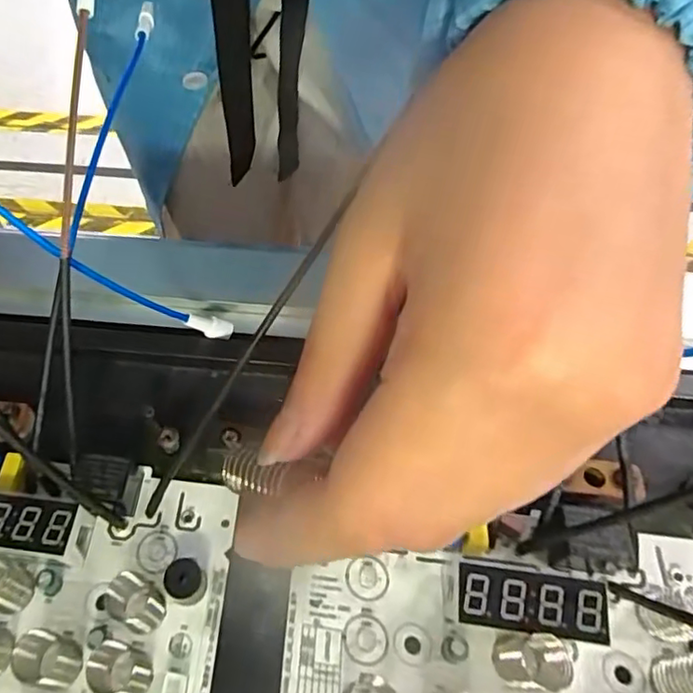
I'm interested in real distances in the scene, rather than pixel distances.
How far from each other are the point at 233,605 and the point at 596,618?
0.105 meters

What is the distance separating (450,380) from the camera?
9.6cm

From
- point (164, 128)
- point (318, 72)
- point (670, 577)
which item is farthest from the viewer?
point (164, 128)

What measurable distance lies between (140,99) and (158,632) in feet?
1.398

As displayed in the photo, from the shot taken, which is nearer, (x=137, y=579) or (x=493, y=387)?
(x=493, y=387)

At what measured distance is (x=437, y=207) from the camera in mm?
107

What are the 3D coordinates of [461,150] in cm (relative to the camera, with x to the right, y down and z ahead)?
(2.0, -3.6, 10.8)

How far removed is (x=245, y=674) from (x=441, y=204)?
15.2cm

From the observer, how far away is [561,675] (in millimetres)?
191

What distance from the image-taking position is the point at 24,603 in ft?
0.602

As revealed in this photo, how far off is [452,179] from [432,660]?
14.9 centimetres

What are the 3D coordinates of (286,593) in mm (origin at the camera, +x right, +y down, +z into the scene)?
(-21, 78, 194)

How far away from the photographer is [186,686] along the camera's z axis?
0.178m

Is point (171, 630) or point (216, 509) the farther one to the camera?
point (216, 509)

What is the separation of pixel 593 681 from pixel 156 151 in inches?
19.57

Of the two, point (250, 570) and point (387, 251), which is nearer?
point (387, 251)

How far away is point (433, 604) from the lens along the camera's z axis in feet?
0.648

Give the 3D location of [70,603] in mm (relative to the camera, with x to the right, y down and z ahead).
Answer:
(-90, 82, 185)

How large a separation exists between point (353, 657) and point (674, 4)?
184mm

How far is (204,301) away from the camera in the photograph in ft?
0.788

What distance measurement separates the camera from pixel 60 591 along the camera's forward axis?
7.33 inches

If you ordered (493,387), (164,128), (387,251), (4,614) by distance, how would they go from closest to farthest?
(493,387) → (387,251) → (4,614) → (164,128)

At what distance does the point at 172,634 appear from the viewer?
184mm
